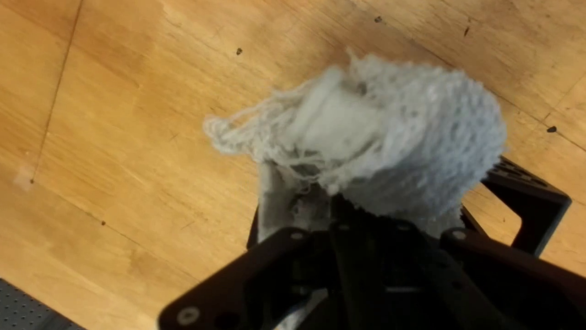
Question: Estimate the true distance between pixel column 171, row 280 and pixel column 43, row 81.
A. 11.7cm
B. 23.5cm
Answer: B.

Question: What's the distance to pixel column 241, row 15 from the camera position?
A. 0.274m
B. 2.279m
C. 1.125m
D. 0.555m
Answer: A.

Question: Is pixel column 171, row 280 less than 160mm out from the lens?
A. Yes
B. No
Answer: B.

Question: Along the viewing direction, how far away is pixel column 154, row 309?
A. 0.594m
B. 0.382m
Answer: B.

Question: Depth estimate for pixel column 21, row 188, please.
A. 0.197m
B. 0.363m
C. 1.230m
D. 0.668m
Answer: B.

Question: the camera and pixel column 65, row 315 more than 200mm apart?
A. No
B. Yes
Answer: B.

